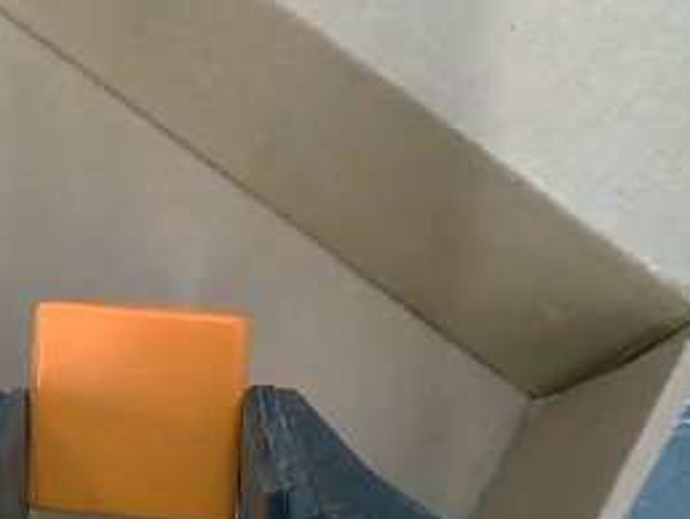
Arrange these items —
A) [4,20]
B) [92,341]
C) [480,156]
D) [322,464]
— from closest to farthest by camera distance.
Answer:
1. [322,464]
2. [92,341]
3. [480,156]
4. [4,20]

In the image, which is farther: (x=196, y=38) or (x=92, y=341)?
(x=196, y=38)

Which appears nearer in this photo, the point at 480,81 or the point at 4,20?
the point at 480,81

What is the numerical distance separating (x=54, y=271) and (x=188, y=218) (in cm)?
3.2

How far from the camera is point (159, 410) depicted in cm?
13.8

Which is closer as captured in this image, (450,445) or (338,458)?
(338,458)

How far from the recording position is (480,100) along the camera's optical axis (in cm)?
17.5

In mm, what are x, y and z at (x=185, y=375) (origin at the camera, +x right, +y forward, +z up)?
(-21, 139, -16)

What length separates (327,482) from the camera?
0.101 m

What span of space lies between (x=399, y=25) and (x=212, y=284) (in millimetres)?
73

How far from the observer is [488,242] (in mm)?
190

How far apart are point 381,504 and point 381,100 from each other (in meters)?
0.095

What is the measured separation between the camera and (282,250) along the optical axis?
219mm

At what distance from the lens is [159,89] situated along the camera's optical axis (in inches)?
8.27

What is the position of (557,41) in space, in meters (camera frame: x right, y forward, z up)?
(0.034, 0.180, 0.036)

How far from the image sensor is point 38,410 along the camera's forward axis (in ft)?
0.444

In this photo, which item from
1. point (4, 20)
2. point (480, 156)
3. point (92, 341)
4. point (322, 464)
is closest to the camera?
point (322, 464)

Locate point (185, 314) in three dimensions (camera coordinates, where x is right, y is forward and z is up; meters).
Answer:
(-0.022, 0.140, -0.007)

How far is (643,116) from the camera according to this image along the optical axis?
0.594ft

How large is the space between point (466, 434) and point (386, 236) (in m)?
0.046

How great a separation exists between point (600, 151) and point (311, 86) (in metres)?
0.049

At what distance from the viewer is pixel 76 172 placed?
22.0 cm
